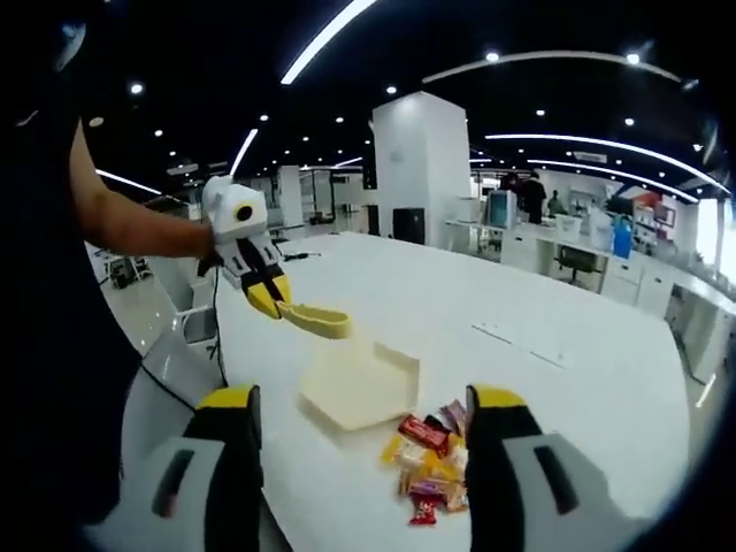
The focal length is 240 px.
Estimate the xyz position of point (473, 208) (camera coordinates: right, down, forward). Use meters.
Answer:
(1.290, -0.860, 2.536)

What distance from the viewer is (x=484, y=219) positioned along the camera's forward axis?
2.454m

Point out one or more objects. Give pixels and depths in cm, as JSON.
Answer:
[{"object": "snacks", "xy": [431, 460], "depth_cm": 24.7}, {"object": "container", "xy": [357, 385], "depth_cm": 41.3}]

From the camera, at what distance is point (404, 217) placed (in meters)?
2.990

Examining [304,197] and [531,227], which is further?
[304,197]

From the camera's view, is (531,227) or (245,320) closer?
(245,320)

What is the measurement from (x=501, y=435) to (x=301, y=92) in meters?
3.853

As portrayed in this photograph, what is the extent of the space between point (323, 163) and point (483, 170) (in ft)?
14.396

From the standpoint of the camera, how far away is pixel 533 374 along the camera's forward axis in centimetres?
37.8

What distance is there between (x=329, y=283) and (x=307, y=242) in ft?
3.070

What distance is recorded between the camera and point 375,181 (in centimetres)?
365.1

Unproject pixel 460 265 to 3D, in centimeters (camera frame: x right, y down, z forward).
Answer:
(45.7, -8.0, 107.0)

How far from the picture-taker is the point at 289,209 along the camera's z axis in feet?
19.627

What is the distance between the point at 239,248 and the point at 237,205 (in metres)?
0.065

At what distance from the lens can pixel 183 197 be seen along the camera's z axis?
17.681 ft

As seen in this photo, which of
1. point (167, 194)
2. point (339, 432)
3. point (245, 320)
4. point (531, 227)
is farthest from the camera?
point (167, 194)

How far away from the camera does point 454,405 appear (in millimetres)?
336

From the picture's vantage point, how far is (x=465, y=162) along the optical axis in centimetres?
307.9
